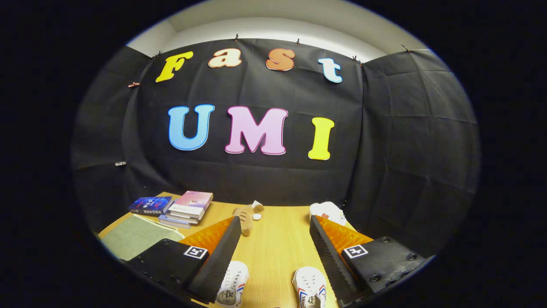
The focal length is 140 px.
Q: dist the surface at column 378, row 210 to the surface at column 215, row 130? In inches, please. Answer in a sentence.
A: It comes to 48.4 in.
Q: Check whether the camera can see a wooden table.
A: Yes
